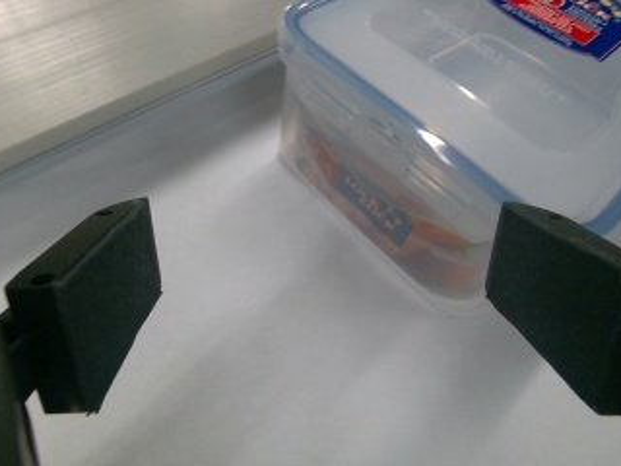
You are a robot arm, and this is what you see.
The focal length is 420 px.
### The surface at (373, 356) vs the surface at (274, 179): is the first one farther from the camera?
no

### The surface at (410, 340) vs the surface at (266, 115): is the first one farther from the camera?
no

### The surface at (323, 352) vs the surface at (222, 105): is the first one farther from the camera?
no

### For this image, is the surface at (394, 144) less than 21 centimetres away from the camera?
yes

